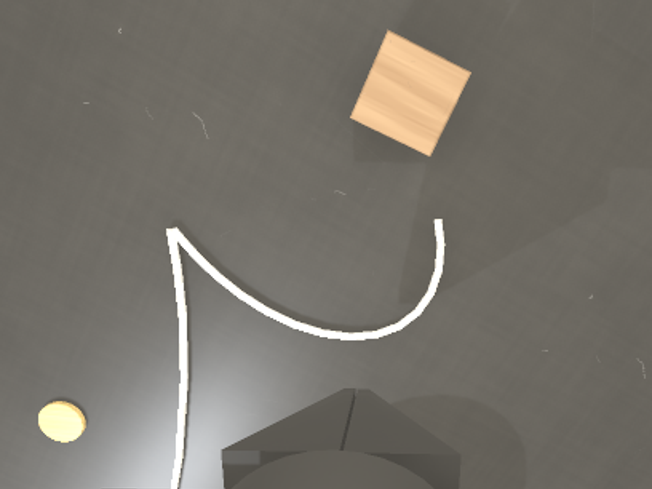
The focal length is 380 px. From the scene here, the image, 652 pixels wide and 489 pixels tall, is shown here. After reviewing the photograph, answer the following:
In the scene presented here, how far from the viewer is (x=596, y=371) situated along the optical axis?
152 mm

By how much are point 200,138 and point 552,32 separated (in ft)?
0.447

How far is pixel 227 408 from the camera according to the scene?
0.187 metres

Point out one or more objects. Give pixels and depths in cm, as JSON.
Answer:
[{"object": "block", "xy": [409, 93], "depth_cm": 11.8}, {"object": "coin", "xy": [61, 421], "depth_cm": 20.0}]

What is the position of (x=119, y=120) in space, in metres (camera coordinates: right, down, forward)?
(-0.076, -0.048, 0.158)

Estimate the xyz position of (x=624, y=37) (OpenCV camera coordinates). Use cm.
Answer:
(10.8, -7.4, 11.7)

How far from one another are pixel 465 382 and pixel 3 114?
0.705 ft

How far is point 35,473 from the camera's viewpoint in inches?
8.43

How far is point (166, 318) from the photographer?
179 millimetres

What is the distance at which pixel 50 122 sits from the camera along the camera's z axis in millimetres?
163

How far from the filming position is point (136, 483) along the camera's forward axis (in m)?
0.207

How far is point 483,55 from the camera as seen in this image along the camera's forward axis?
127 millimetres

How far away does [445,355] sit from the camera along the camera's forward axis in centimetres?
16.2
